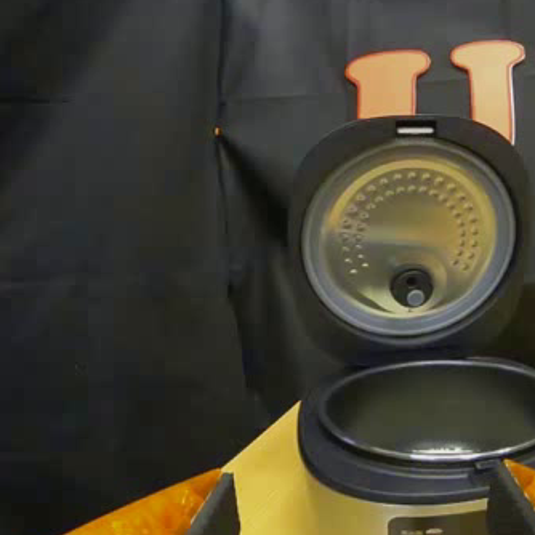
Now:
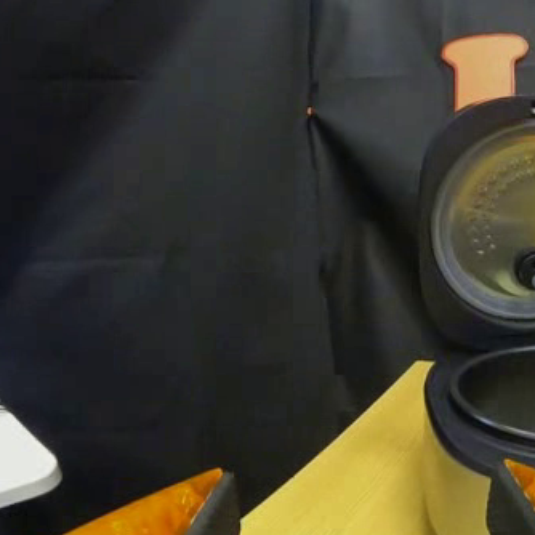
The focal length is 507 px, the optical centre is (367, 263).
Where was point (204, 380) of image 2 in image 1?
[119, 399]
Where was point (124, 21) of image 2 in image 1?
[38, 43]
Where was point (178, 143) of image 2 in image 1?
[87, 164]
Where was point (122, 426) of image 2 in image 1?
[38, 444]
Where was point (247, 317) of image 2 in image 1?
[158, 337]
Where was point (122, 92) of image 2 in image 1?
[34, 114]
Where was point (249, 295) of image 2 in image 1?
[159, 314]
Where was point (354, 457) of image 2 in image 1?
[253, 474]
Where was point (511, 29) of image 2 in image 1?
[415, 45]
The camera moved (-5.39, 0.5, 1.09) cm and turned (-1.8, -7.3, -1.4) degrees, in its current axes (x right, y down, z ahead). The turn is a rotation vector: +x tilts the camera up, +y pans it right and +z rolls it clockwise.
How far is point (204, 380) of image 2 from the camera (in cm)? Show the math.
Same point in image 1: (119, 399)
Lens distortion: too large to triangulate
Depth by eye ~ 87.3 cm
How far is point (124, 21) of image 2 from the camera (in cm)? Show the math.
Same point in image 1: (38, 43)
Lens distortion: too large to triangulate
Depth by eye ~ 70.9 cm
